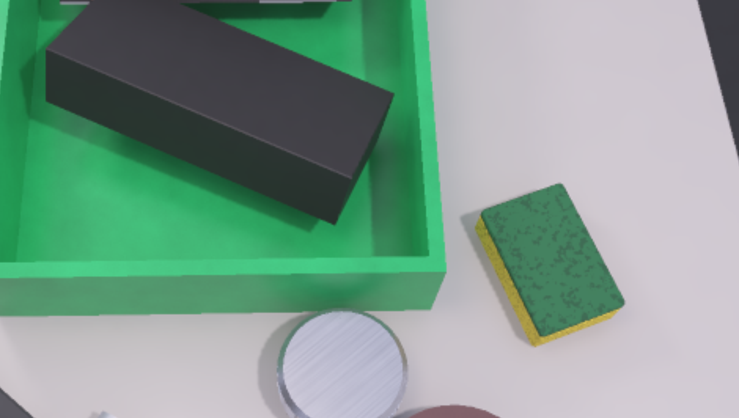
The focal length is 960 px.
[INFO] the surface at (82,168) distance from viewpoint: 0.690 m
[INFO] the surface at (392,120)–the sponge seen at (547,264) distance: 0.163 m
[INFO] the surface at (187,285) distance from viewpoint: 0.601 m
